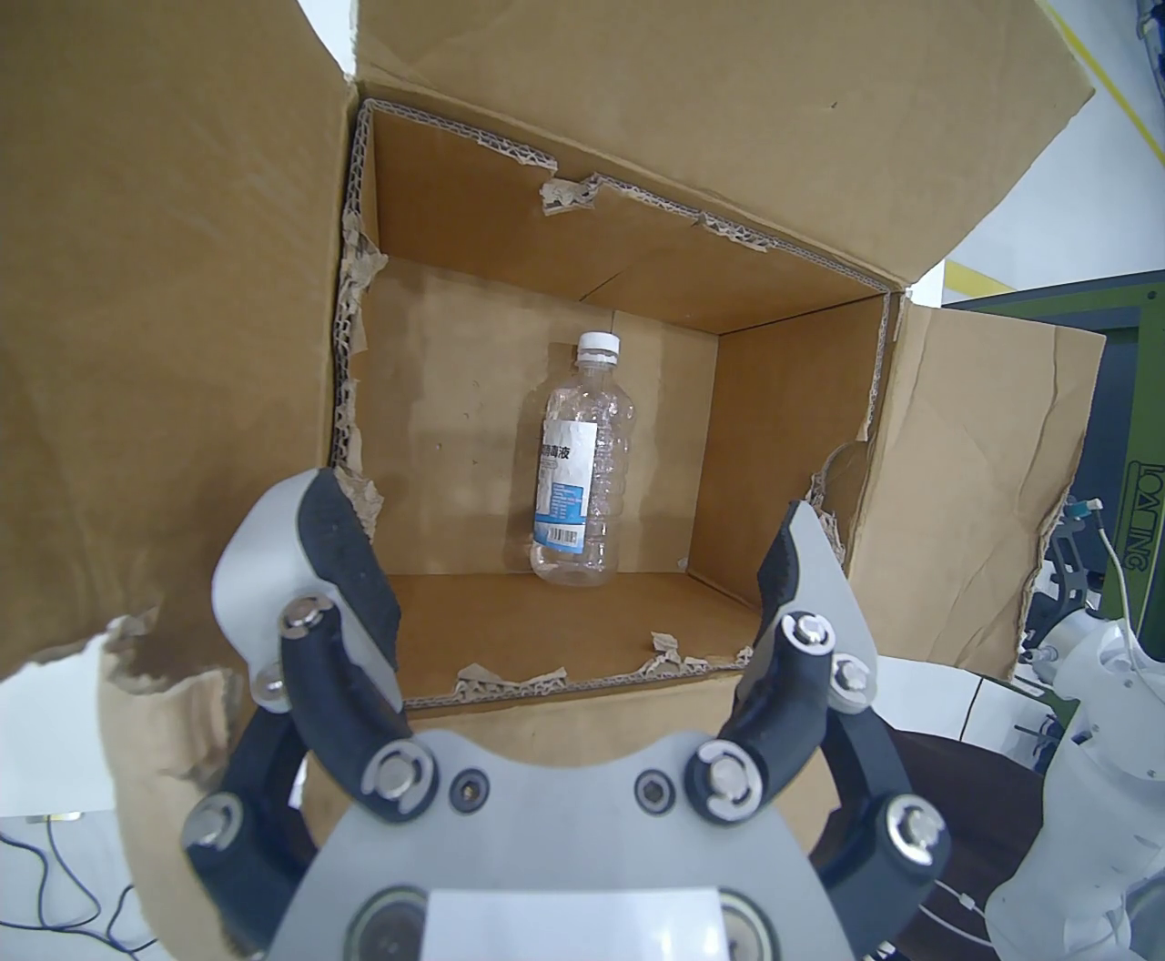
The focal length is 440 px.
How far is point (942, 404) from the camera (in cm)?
25.8
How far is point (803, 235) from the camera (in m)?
0.21
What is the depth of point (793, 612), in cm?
8.5
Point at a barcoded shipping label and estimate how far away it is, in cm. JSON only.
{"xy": [568, 441], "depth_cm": 30.0}
